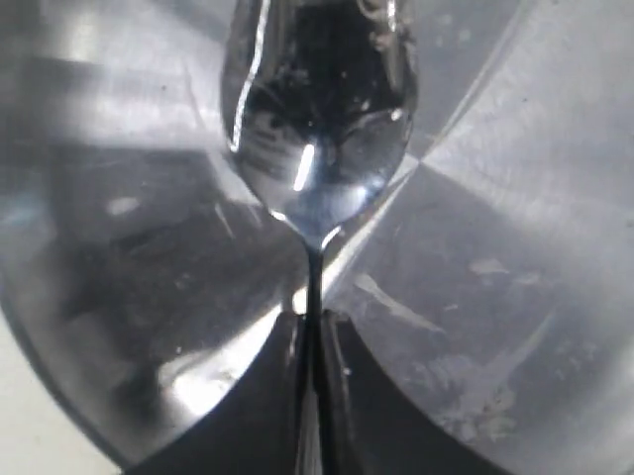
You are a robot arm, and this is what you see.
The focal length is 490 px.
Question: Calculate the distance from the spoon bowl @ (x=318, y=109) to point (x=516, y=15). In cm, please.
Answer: 9.1 cm

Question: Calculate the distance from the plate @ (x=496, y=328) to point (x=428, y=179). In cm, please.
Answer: 5.8 cm

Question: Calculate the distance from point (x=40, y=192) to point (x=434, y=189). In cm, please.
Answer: 11.8 cm

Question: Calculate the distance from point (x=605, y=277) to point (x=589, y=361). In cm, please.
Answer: 3.1 cm

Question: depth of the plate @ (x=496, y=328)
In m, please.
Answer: 0.169 m

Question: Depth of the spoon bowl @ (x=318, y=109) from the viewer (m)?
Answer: 0.097 m

